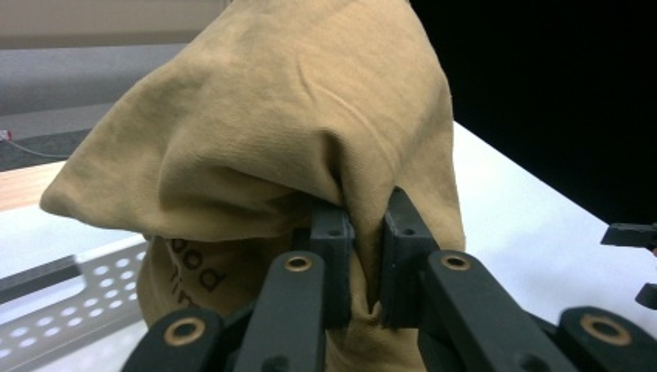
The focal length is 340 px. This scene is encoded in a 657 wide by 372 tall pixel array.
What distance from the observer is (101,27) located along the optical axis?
1373mm

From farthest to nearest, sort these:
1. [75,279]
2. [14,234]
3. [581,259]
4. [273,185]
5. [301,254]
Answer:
[581,259] > [14,234] > [75,279] > [273,185] > [301,254]

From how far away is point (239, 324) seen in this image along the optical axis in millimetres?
63

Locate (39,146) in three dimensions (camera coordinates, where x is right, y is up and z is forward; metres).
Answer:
(-1.209, 0.166, 1.395)

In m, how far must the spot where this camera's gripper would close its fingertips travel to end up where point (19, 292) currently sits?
0.257

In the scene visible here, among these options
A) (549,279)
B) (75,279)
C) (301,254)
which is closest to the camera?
(301,254)

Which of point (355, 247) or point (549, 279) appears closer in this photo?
point (355, 247)

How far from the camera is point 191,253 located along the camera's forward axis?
0.405 feet

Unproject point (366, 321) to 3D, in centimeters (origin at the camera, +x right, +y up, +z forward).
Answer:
(0.9, -3.4, 8.4)

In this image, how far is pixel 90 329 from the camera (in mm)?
280

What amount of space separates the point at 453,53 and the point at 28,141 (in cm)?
177.5

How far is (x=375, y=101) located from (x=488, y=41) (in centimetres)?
132.3

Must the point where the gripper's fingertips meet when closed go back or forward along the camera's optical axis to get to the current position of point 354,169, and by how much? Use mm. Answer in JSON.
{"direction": "back", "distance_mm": 28}

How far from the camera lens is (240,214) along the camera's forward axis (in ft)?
0.325

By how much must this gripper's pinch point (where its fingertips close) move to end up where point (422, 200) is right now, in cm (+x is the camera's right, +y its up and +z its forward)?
(2.2, 0.2, 0.1)

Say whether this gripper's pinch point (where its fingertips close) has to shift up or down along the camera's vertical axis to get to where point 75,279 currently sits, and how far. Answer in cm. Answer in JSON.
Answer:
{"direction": "down", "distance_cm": 6.4}

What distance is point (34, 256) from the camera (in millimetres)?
323

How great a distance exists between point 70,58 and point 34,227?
1409 mm

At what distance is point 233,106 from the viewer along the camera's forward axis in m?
0.087

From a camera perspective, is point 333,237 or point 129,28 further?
point 129,28

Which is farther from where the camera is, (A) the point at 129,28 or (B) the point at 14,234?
(A) the point at 129,28

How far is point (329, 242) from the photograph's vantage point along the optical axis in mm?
76

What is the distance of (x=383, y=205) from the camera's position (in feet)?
0.290

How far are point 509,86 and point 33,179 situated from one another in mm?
1300

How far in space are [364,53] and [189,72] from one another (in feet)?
0.168

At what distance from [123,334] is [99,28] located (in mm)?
1542

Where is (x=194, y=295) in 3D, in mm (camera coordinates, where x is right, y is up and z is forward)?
(-50, -41, 125)
